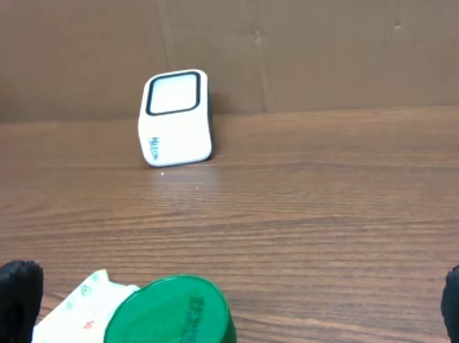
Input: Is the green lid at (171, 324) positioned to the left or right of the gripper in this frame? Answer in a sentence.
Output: The lateral correction needed for the green lid at (171, 324) is to the left.
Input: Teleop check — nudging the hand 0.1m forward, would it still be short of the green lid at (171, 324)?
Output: No.
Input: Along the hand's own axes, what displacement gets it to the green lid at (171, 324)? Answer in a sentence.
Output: The fingertips will meet the green lid at (171, 324) after a gripper-frame move of 0.037m left, 0.108m down and 0.081m forward.
